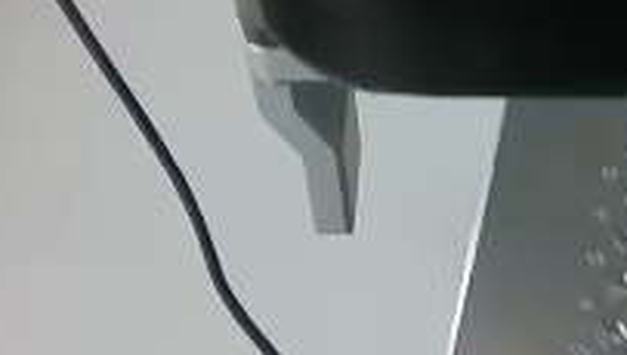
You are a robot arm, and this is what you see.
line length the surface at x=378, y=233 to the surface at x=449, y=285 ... 4.2 cm
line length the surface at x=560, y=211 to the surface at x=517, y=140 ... 3.9 cm
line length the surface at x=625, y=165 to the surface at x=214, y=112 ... 19.9 cm
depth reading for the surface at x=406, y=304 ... 38.6 cm
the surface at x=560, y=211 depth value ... 38.0 cm
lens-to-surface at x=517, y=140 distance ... 40.0 cm
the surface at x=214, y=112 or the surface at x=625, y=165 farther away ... the surface at x=214, y=112
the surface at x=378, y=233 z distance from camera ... 40.5 cm
